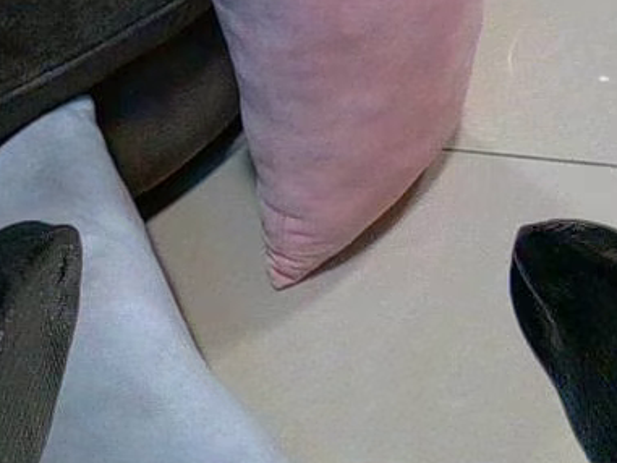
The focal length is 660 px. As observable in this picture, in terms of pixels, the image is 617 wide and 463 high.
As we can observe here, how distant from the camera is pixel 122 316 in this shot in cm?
37.7

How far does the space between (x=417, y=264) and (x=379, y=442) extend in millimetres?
154

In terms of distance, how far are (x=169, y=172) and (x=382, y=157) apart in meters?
0.208

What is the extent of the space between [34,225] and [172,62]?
43.6cm

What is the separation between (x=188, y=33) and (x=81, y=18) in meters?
0.109

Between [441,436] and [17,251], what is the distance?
0.466 m

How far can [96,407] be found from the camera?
1.151 feet

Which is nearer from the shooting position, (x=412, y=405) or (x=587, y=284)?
(x=587, y=284)

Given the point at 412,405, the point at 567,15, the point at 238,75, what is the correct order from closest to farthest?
the point at 238,75, the point at 412,405, the point at 567,15

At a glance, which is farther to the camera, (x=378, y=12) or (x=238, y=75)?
(x=238, y=75)

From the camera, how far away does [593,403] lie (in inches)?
3.49

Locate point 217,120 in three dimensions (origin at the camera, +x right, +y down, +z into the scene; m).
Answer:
(-0.083, -0.101, 0.594)

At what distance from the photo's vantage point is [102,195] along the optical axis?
41.9 cm

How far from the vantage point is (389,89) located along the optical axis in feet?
1.456

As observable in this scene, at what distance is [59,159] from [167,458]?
0.654ft

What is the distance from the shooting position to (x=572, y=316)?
9.0 cm

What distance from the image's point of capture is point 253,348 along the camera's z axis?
1.816ft

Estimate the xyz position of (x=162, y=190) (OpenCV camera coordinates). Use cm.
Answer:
(-14.4, -4.1, 64.3)

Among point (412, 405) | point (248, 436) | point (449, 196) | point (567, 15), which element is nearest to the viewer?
point (248, 436)

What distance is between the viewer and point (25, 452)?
0.260 feet

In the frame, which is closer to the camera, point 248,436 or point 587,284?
point 587,284

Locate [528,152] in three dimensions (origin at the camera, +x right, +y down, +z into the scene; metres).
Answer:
(0.205, -0.075, 0.638)

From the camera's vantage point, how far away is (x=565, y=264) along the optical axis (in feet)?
0.294
